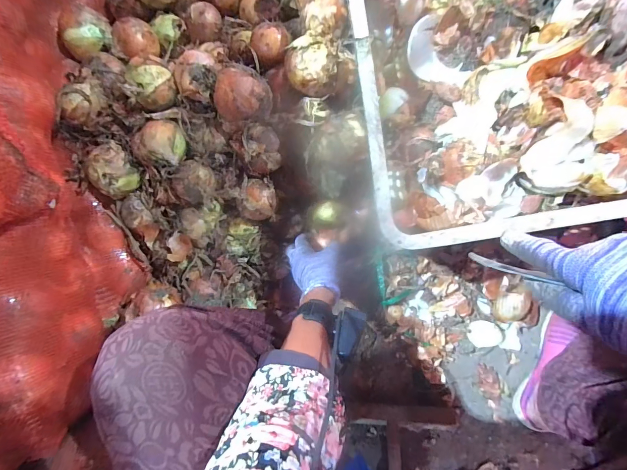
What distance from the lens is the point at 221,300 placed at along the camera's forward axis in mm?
576

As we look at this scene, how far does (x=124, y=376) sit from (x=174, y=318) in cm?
5.9

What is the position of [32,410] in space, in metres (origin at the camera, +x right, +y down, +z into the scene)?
(-0.378, 0.236, 0.435)

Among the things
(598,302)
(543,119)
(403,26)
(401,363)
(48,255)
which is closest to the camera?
(598,302)

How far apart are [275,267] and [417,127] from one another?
33.9 centimetres

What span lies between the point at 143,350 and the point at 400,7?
0.628m

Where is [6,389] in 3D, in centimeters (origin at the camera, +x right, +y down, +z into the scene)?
(-38.7, 19.5, 40.8)

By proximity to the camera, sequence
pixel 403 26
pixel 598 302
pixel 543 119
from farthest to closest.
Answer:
pixel 403 26 → pixel 543 119 → pixel 598 302

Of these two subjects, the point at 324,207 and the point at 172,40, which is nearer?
the point at 324,207

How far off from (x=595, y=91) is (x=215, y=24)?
0.621 meters

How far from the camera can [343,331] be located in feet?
1.436

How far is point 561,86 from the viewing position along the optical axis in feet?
1.387

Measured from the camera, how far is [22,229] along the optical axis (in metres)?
0.439

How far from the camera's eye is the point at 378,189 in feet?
1.273

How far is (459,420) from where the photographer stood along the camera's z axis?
603mm

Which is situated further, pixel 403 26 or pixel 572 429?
pixel 403 26

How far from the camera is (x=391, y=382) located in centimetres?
63.4

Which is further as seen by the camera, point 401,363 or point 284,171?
point 401,363

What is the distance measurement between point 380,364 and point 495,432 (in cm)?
23.1

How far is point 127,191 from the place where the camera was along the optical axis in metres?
0.563

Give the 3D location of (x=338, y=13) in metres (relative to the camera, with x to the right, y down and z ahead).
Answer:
(0.038, -0.338, 0.496)

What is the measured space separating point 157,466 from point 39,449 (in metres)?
0.369

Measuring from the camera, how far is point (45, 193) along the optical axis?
16.88 inches
